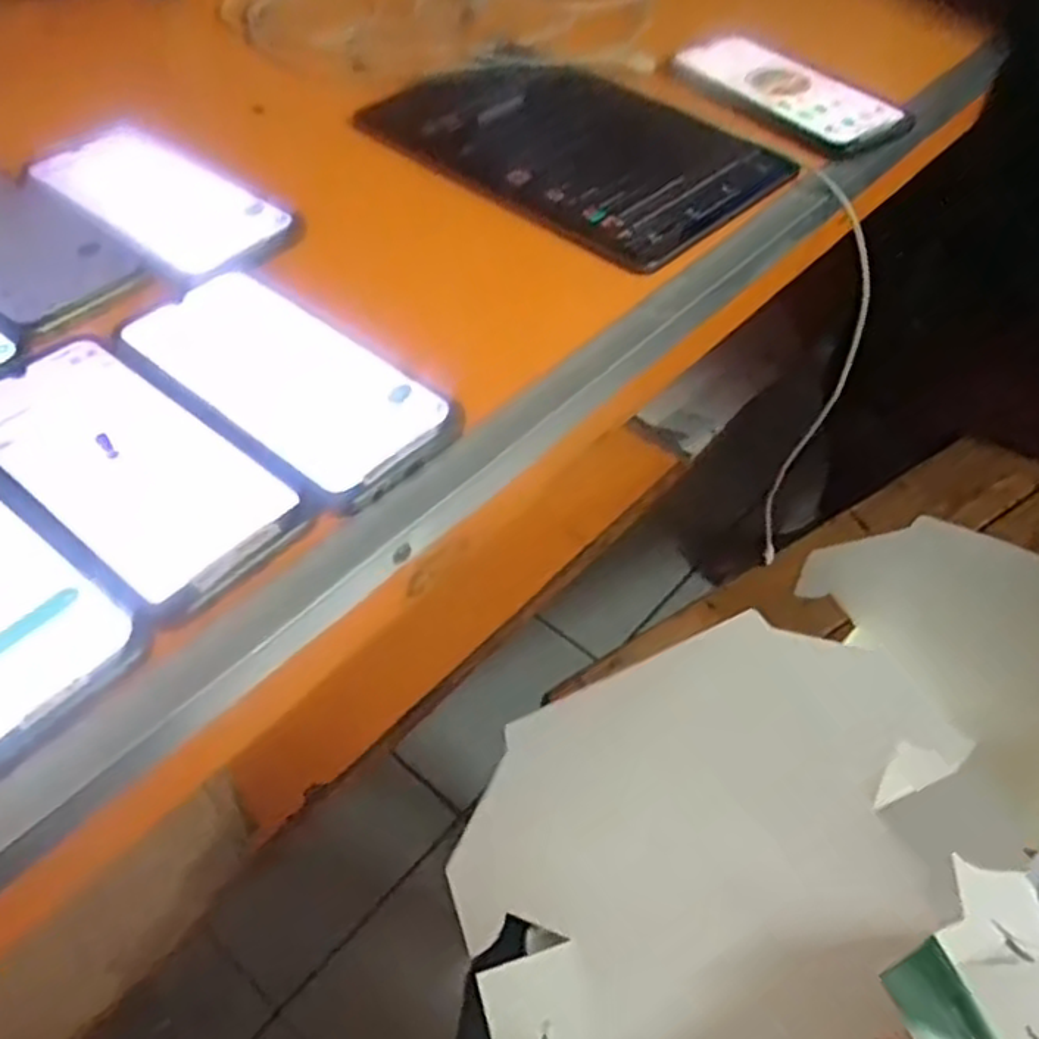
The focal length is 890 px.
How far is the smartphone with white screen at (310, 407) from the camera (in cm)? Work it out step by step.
Edges: (185, 295), (416, 469)
True span across the view ~ 13.4 cm
Apparent span = sqrt((416 - 185)**2 + (469 - 295)**2) = 289 px
Depth = focal length * true span / apparent span = 890 * 13.4 / 289 = 41.3 cm
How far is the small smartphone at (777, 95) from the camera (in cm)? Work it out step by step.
Edges: (683, 49), (886, 141)
True span across the view ~ 15.6 cm
Apparent span = sqrt((886 - 683)**2 + (141 - 49)**2) = 223 px
Depth = focal length * true span / apparent span = 890 * 15.6 / 223 = 62.3 cm
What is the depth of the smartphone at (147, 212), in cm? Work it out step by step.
Edges: (28, 170), (295, 224)
True span across the view ~ 15.5 cm
Apparent span = sqrt((295 - 28)**2 + (224 - 170)**2) = 272 px
Depth = focal length * true span / apparent span = 890 * 15.5 / 272 = 50.7 cm
